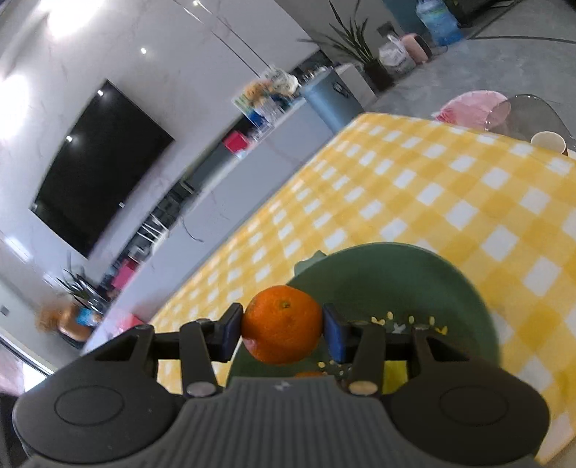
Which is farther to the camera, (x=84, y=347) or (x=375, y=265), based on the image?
(x=84, y=347)

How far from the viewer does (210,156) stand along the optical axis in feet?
6.19

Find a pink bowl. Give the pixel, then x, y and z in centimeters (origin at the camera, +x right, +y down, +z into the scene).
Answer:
(471, 105), at (54.5, -38.7, 62.2)

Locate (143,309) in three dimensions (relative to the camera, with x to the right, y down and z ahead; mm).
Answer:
(-1153, 594, 1930)

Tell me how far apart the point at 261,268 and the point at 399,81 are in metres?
1.86

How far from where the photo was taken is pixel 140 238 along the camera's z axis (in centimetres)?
194.3

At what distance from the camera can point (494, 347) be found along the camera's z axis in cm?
9.6

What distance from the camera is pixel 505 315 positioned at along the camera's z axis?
0.15 meters

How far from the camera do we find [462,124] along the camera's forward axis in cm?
63.6

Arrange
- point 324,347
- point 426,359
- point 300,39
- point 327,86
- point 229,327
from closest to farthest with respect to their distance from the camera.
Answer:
point 426,359, point 229,327, point 324,347, point 327,86, point 300,39

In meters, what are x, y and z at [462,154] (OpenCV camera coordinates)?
(0.219, -0.102, 0.285)

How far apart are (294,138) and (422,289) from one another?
1608mm

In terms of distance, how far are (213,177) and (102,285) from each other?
4.720 feet

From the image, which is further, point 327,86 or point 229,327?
point 327,86

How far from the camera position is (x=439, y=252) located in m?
0.24

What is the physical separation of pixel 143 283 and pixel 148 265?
0.581 ft

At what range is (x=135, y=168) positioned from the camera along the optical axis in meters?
1.67

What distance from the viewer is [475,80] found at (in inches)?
41.38

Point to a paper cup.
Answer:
(547,142)
